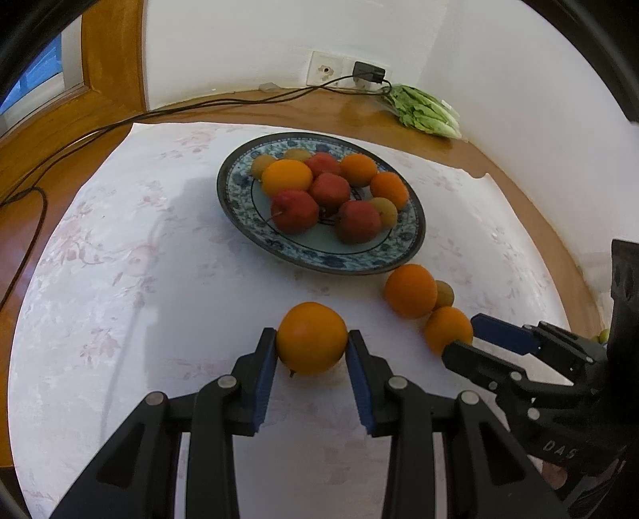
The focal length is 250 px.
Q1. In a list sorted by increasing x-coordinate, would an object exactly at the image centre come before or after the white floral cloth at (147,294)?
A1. after

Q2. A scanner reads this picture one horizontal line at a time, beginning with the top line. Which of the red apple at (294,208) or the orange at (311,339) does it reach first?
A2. the red apple

